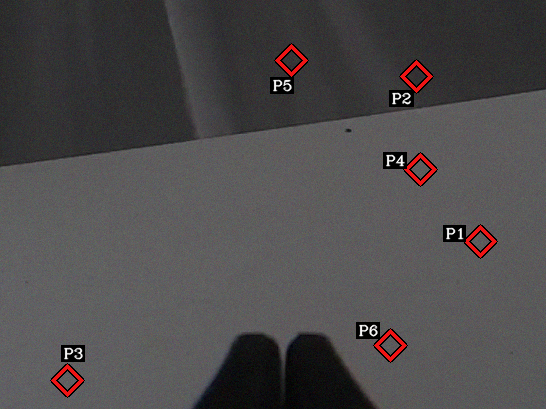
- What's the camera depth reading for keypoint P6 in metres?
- Keypoint P6 sits about 0.362 meters away.
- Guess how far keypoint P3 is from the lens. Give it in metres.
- It's roughly 0.382 meters from the lens.
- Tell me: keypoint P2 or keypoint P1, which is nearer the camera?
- Keypoint P1 is closest.
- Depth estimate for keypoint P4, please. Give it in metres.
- Close to 0.484 meters.
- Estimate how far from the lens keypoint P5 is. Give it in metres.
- It's about 0.704 meters away.
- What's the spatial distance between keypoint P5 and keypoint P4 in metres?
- Looks like 0.254 meters.
